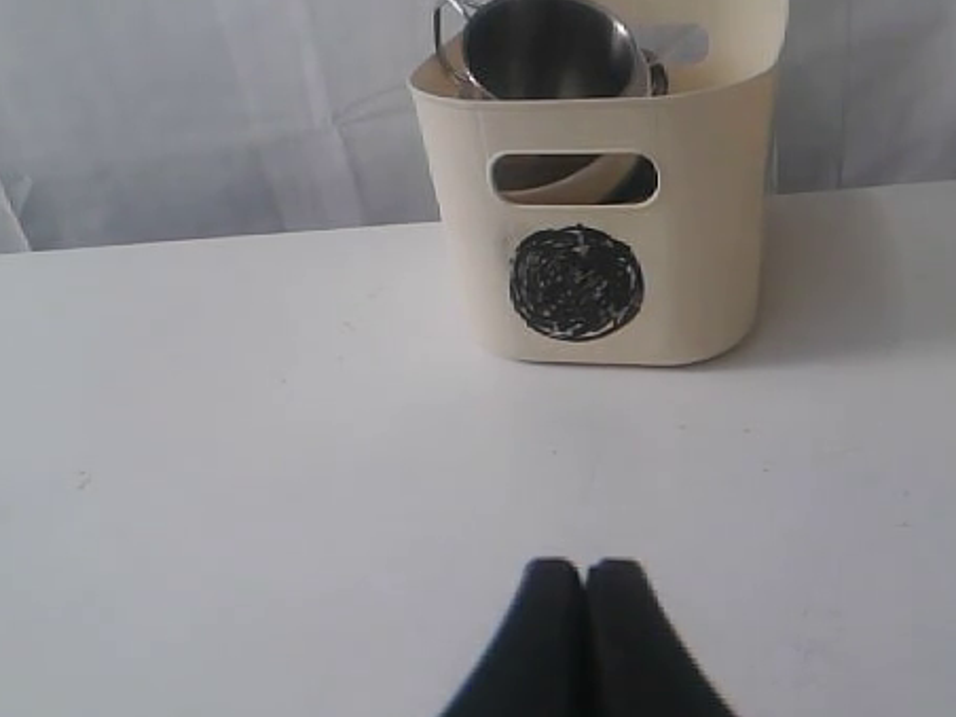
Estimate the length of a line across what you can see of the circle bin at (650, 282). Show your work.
Physical size ~ 15.6 cm
Opposite edges: (432, 173), (764, 173)
Size in pixels = 764 - 432 = 332 px
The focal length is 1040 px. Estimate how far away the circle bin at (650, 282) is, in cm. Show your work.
Distance = focal length * physical size / size in pixels = 1040 * 15.6 / 332 = 48.9 cm
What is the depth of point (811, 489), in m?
0.432
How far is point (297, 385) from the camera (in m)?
0.547
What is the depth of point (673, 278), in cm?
49.0
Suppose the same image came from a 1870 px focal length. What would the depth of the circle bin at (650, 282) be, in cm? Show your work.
Distance = focal length * physical size / size in pixels = 1870 * 15.6 / 332 = 87.9 cm
